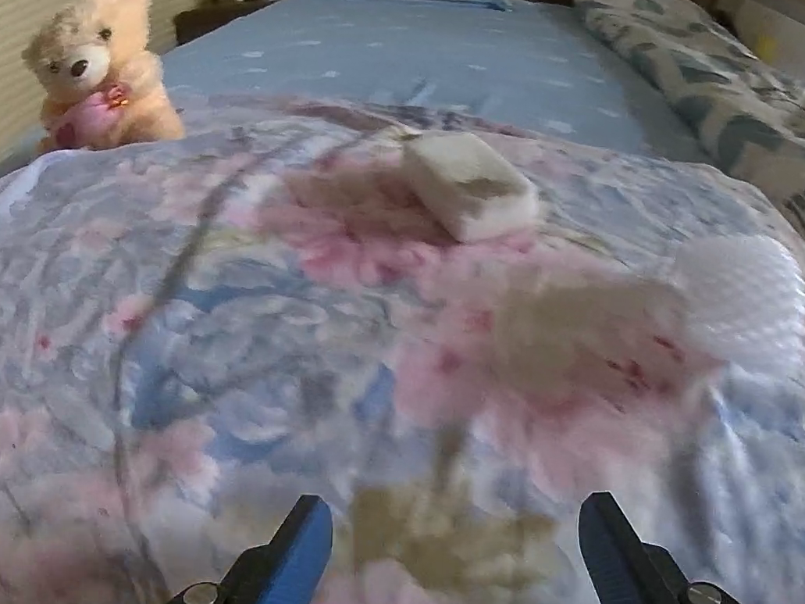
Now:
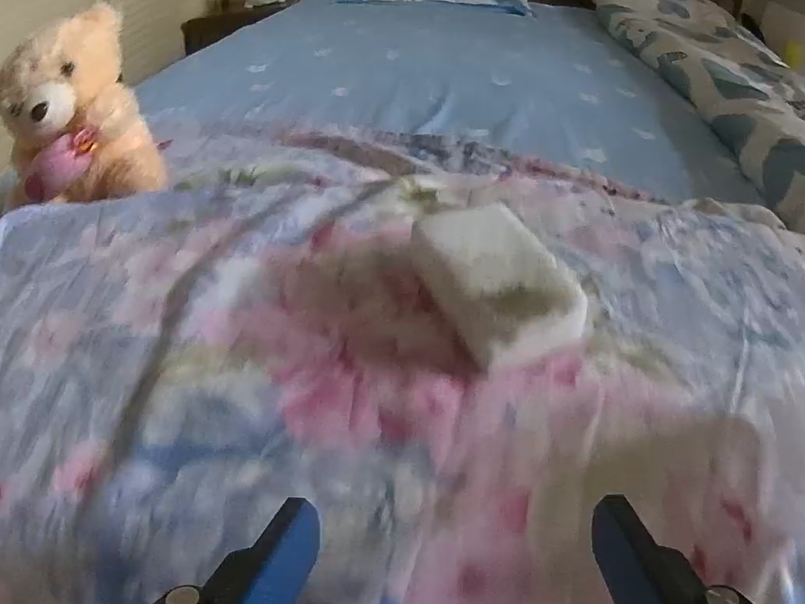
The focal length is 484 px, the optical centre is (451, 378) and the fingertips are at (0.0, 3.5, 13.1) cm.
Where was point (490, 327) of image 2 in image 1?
[461, 203]
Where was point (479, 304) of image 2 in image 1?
[452, 187]
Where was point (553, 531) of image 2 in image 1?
[511, 335]
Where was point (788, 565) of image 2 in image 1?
[716, 386]
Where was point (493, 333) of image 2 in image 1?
[463, 207]
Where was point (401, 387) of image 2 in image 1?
[394, 250]
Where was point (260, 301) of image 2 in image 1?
[281, 201]
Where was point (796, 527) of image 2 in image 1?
[723, 361]
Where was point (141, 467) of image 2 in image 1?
[185, 304]
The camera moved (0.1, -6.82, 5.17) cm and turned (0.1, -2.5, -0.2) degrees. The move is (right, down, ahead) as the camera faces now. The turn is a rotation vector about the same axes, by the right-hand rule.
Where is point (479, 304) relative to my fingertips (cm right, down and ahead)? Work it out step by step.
Match in image 1: (452, 187)
Lens distortion: too large to triangulate
Depth ≈ 18.4 cm
Right of the camera = (x − centre x) × depth / focal length = (479 − 451) × 18.4 / 484 = 1.1 cm
Down from the camera = (y − centre y) × depth / focal length = (304 − 378) × 18.4 / 484 = -2.8 cm
From the fingertips = (right, down, depth) − fingertips = (1.1, -2.8, 18.4) − (0.0, 3.5, 13.1) = (1.1, -6.3, 5.3) cm
Between the fingers? no
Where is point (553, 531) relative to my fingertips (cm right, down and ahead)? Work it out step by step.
Match in image 1: (511, 335)
Lens distortion: small
Corrected for the turn = (511, 335) rotated by (-0.1, 2.5, 0.2) degrees = (533, 336)
Parallax in y = 336 − 531 = -195 px
Pixels from centre = 336 − 378 = -42 px
Depth = (focal length × move down − pixels from centre × move ahead) / parallax = (484 × (-6.82) − (-42) × 5.17) / (-195) = (-3300.88 − (-217.14)) / (-195) = -3083.74 / (-195) = 15.8 cm
Right of the camera ≈ 3.5 cm
Down from the camera ≈ 5.3 cm
From the fingertips = (right, down, depth) − fingertips = (3.5, 5.3, 15.8) − (0.0, 3.5, 13.1) = (3.5, 1.8, 2.7) cm
Between the fingers? no
